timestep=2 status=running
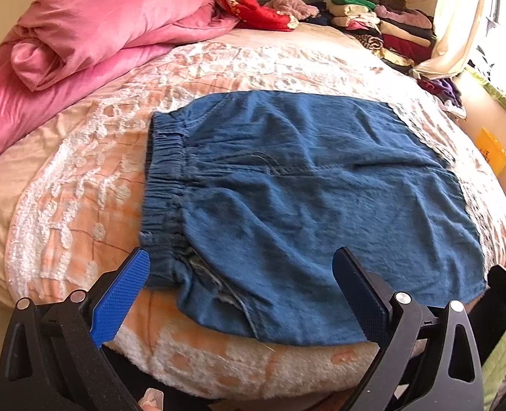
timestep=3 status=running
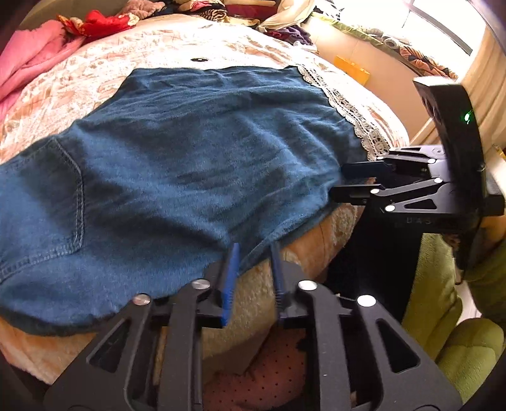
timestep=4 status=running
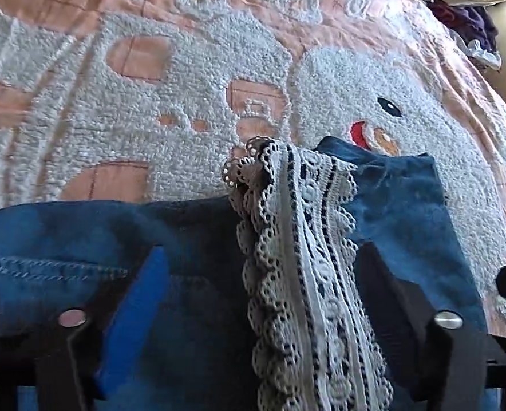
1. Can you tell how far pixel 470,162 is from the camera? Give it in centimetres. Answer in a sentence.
The distance from the camera to pixel 470,162 comes out to 32.1 centimeters.
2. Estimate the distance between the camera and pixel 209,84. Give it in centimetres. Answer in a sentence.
Seen from the camera, pixel 209,84 lies at a depth of 23.8 centimeters.
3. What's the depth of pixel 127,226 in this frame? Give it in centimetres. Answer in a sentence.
The distance from the camera to pixel 127,226 is 14.0 centimeters.
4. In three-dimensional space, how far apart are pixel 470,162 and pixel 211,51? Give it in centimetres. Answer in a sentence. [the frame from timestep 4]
Going straight from pixel 470,162 to pixel 211,51 covers 28.3 centimeters.
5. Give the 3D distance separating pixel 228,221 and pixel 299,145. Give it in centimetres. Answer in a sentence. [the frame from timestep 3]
Pixel 228,221 and pixel 299,145 are 10.3 centimeters apart.
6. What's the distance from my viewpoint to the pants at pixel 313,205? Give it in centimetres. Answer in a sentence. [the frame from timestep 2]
The pants at pixel 313,205 lie at roughly 21.2 centimeters from the camera.
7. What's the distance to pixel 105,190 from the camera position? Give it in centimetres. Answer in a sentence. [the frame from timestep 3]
The estimated depth of pixel 105,190 from the camera is 10.6 centimeters.
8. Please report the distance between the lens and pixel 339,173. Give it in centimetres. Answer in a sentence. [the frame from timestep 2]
The range from the camera to pixel 339,173 is 23.3 centimeters.
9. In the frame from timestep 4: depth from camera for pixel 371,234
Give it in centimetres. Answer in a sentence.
The camera sees pixel 371,234 at a depth of 20.2 centimeters.
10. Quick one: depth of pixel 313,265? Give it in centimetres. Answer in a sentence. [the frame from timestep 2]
The image puts pixel 313,265 at a depth of 18.0 centimeters.
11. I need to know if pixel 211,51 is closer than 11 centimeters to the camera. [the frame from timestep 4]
No
